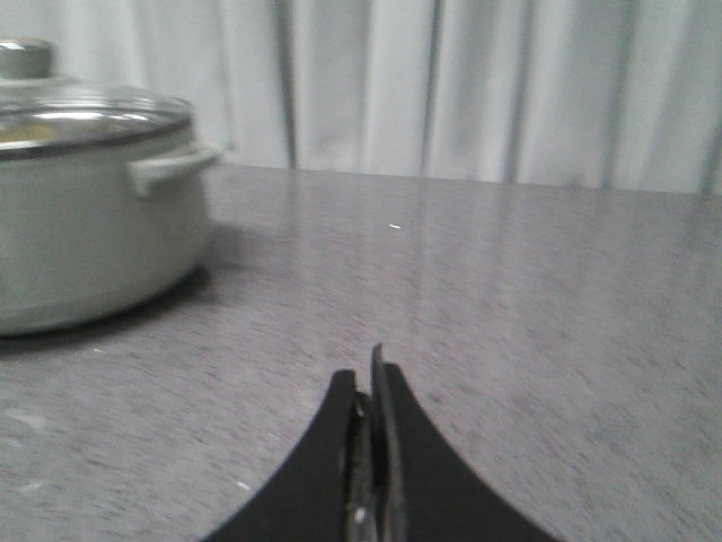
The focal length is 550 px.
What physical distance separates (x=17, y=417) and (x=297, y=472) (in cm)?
31.6

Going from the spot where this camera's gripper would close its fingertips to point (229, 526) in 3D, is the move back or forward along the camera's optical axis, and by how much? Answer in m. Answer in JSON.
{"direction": "back", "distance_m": 0.052}

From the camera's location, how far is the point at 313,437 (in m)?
0.086

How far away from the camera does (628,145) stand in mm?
710

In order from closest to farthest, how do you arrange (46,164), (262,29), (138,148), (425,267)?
(46,164), (138,148), (425,267), (262,29)

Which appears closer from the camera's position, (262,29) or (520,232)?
(520,232)

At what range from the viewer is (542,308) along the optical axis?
44.0 centimetres

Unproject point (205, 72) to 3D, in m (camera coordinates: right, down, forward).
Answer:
(-0.214, -0.261, 0.790)

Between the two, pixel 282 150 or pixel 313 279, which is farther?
pixel 282 150

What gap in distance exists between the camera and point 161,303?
17.56 inches

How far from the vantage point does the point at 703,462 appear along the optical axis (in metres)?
0.293

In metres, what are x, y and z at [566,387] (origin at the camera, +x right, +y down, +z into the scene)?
(0.131, 0.081, 0.349)

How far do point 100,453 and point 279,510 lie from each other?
0.892ft

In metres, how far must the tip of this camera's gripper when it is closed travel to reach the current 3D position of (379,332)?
0.291

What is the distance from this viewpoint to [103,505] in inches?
10.46

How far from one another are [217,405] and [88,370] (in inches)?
3.86

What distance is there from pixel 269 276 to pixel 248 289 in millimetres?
29

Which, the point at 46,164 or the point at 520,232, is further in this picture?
the point at 520,232

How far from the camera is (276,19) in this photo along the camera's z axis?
0.740 metres

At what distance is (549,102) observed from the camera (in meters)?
0.700

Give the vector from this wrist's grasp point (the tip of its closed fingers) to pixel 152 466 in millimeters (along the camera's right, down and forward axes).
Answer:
(-108, 76, 172)

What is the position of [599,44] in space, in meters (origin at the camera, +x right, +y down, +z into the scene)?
(0.285, -0.251, 0.660)

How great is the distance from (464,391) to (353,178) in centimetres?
47.7

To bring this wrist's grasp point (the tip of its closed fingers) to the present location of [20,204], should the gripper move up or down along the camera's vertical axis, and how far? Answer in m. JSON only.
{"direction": "up", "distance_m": 0.064}

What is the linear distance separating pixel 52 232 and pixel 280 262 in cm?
20.5

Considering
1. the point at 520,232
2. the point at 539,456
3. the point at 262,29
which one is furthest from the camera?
the point at 262,29

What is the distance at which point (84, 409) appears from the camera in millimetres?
329
